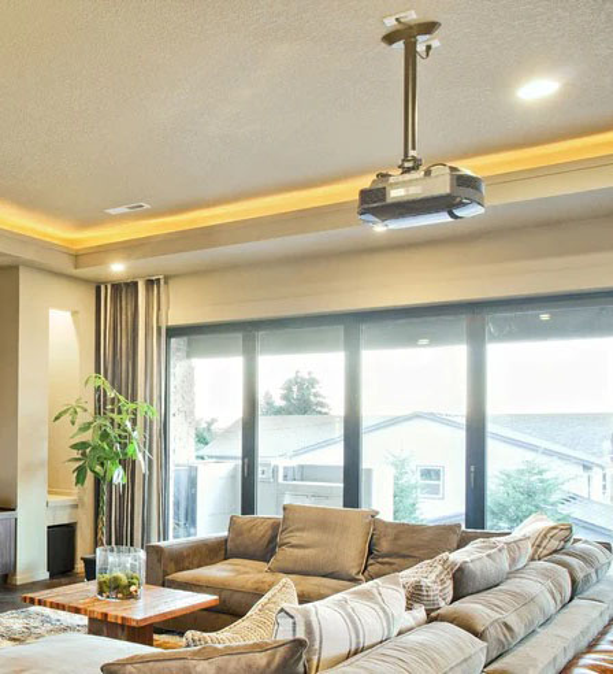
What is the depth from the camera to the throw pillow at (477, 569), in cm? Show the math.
Edges: (452, 580), (509, 561)
Actual size across the line of sight ≈ 20.6 cm
Size in the image = √((509 − 452)² + (580 − 561)²) = 60 px
Focal length ≈ 770 px
Distance = focal length × actual size / size in the image = 770 × 20.6 / 60 = 264.4 cm
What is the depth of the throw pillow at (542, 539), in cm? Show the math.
Edges: (530, 556), (572, 525)
Actual size across the line of sight ≈ 23.3 cm
Size in the image = √((572 − 530)² + (556 − 525)²) = 52 px
Distance = focal length × actual size / size in the image = 770 × 23.3 / 52 = 345.0 cm
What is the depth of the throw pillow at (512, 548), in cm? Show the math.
Edges: (481, 543), (531, 543)
Actual size across the line of sight ≈ 19.6 cm
Size in the image = 531 − 481 = 50 px
Distance = focal length × actual size / size in the image = 770 × 19.6 / 50 = 301.8 cm
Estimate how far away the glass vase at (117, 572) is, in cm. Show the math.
Edges: (119, 545), (119, 600)
Actual size across the line of sight ≈ 26.5 cm
Size in the image = 600 − 545 = 55 px
Distance = focal length × actual size / size in the image = 770 × 26.5 / 55 = 371.0 cm
